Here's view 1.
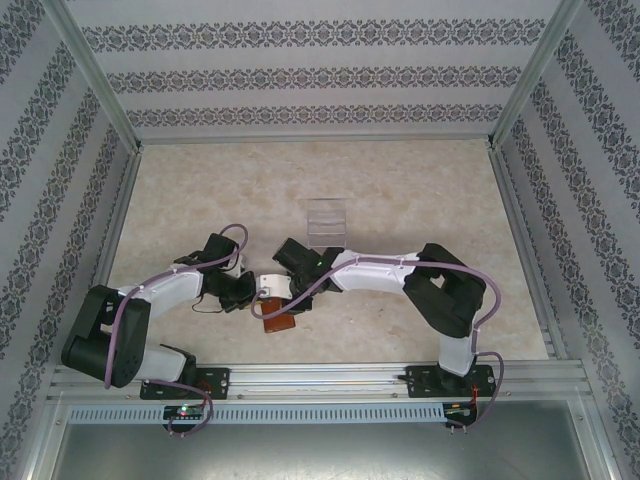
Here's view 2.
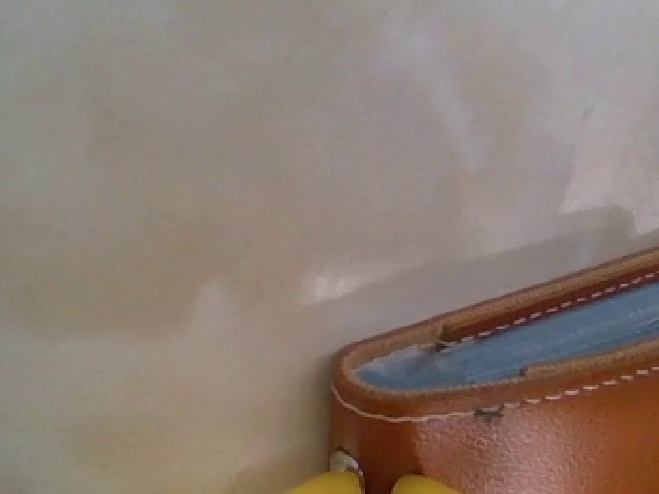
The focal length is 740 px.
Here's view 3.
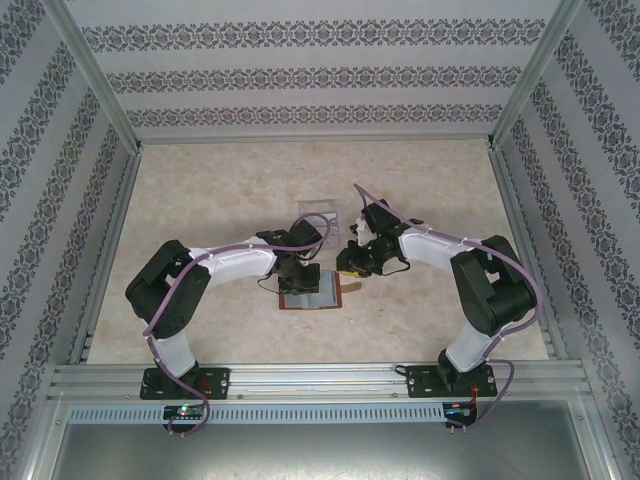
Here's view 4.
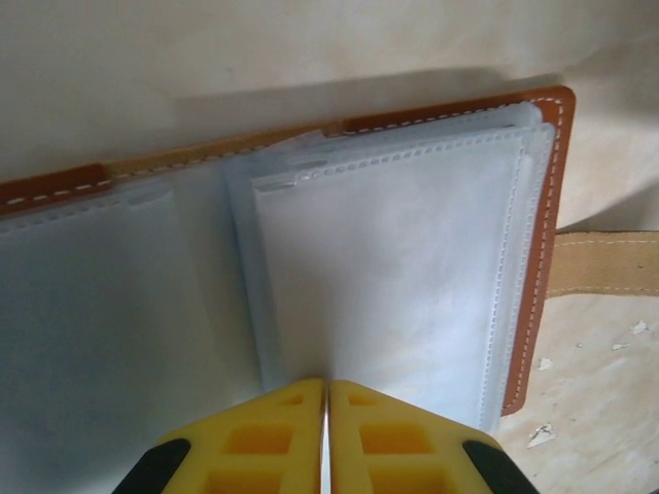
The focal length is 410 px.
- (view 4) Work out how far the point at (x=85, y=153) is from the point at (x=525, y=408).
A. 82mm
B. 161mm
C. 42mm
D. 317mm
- B
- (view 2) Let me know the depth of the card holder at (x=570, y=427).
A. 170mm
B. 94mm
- B
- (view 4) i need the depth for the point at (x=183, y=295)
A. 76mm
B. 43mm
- A
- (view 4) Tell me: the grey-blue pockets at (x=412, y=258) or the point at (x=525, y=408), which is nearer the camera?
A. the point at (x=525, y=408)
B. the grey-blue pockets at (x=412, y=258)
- B
